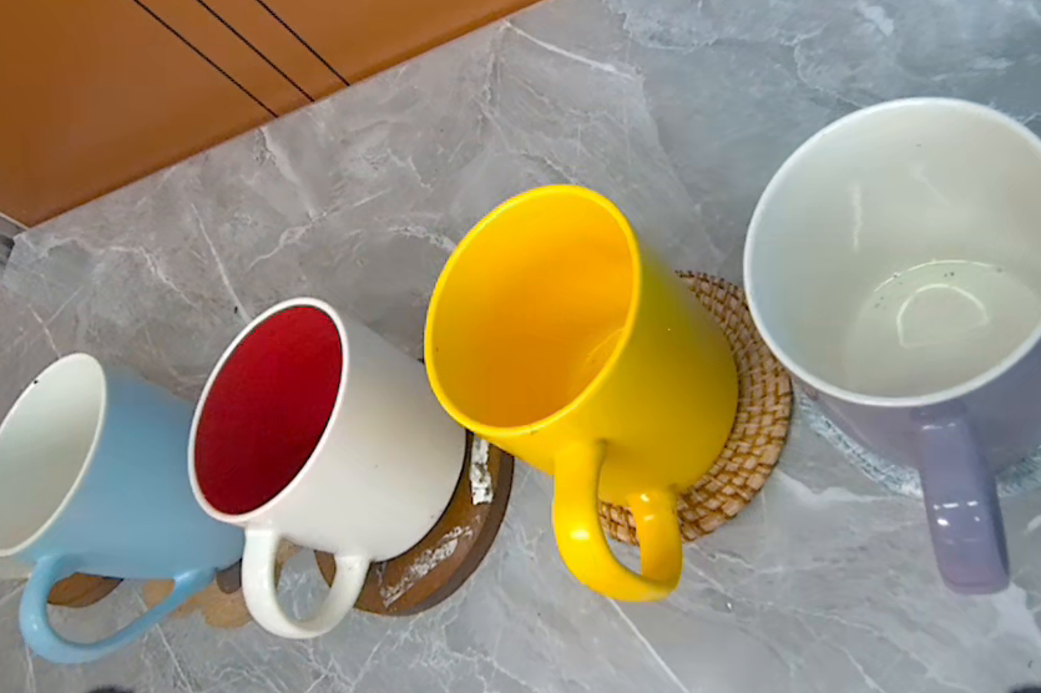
Input: What's the camera depth reading for the brown coaster at (719, 496) (millimeters)?
Output: About 313 mm.
Input: Looking at the picture, what's the actual width of the red-lined white mug at (328, 449) (millimeters)?
Output: About 106 mm, judging by the image.
Input: How far away does the lavender mug at (910, 262) sit from the point where this was shot (millimeters)?
Output: Approximately 302 mm.
